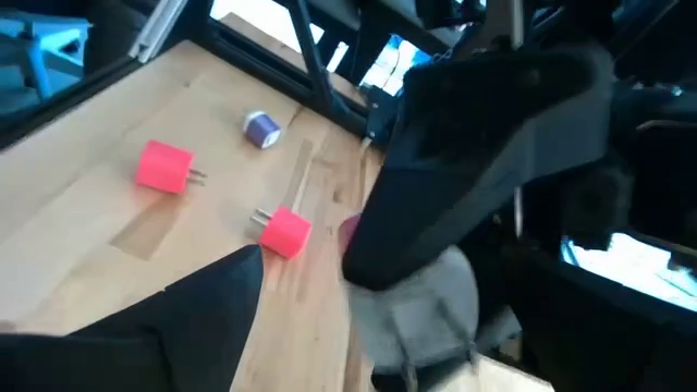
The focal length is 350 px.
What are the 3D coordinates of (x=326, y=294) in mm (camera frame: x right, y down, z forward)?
(-29, 98, 347)

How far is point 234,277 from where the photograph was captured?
0.279 ft

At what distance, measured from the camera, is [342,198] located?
0.463 meters

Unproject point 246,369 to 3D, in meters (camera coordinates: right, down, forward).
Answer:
(-0.082, 0.131, 0.263)

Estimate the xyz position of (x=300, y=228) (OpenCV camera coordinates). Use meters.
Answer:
(-0.054, 0.032, 0.342)

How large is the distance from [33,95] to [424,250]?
1529 millimetres

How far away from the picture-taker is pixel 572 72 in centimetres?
9.1

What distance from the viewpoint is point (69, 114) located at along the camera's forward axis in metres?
0.327

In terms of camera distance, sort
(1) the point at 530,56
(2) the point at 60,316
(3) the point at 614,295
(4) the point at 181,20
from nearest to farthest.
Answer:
(3) the point at 614,295 → (1) the point at 530,56 → (2) the point at 60,316 → (4) the point at 181,20

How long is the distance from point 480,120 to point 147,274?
0.891 ft

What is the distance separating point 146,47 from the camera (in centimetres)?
43.8

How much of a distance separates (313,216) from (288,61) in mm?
316

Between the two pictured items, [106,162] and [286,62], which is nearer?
[106,162]

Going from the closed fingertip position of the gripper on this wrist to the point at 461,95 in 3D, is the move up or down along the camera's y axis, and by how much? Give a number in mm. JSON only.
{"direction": "up", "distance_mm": 49}

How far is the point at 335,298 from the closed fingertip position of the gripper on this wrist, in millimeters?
257

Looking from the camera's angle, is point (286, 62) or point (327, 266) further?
point (286, 62)

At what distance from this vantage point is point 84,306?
0.770 ft

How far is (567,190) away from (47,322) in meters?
0.297

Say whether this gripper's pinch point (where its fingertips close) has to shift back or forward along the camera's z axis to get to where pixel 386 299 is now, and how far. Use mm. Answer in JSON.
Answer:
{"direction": "back", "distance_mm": 27}

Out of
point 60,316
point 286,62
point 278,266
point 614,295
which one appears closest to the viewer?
point 614,295

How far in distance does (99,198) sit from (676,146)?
14.27 inches

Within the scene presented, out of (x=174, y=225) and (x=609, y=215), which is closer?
(x=609, y=215)

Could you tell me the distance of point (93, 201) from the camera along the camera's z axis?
28.5cm

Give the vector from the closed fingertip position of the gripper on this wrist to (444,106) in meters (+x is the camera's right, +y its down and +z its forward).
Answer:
(0.017, -0.046, 0.001)

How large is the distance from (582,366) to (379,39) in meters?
0.880

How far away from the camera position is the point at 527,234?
134 mm

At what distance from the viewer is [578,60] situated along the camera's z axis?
90mm
